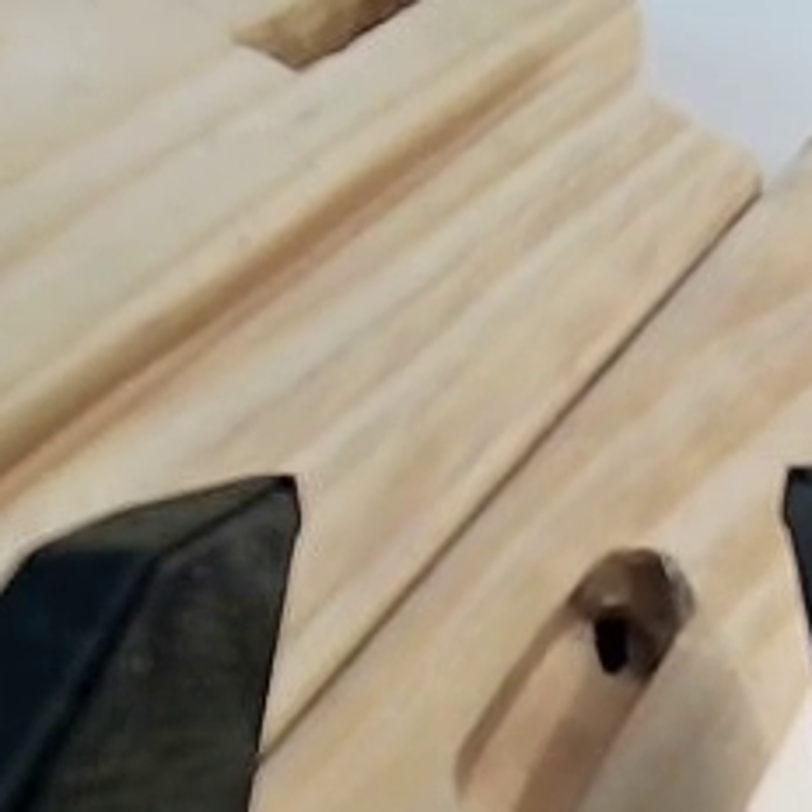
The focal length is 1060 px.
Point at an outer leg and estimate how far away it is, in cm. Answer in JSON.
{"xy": [803, 379], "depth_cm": 13.0}
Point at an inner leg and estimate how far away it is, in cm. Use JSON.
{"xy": [418, 330], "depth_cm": 12.5}
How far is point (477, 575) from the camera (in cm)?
10.7
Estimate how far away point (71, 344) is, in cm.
11.3
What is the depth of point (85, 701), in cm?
6.1
